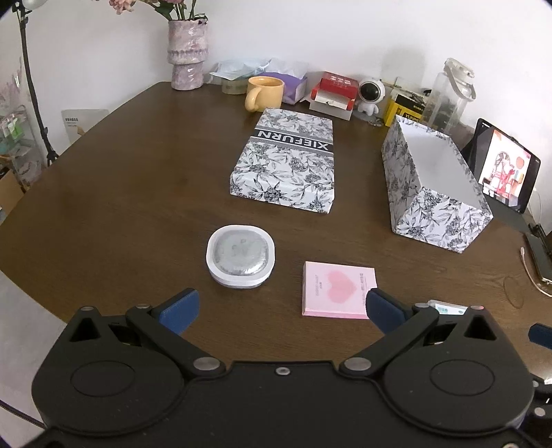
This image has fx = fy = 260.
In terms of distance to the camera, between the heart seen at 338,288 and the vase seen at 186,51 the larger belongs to the vase.
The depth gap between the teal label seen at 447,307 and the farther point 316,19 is 0.272 meters.
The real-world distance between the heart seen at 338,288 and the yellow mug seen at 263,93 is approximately 0.499 meters.
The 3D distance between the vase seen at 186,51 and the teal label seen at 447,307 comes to 0.847 meters.
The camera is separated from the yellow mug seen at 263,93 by 0.572 meters.
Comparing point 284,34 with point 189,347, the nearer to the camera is point 189,347.
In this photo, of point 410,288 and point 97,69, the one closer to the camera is point 410,288.
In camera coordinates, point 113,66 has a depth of 0.716 meters.
